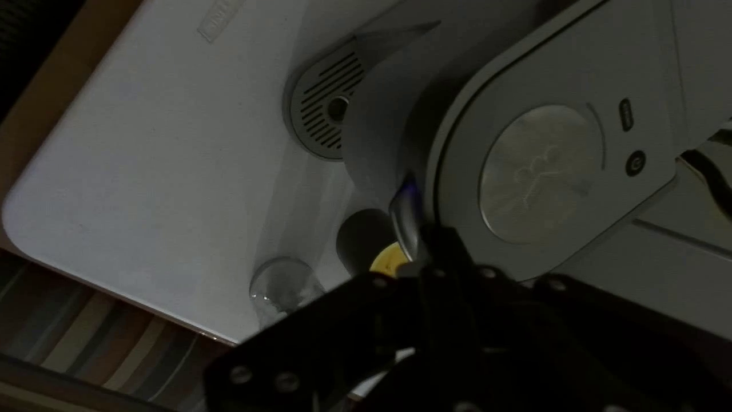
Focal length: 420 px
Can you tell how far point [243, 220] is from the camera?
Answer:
45.6 centimeters
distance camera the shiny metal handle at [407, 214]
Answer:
18.2 centimeters
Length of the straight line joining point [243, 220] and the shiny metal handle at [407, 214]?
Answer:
31.3 centimeters
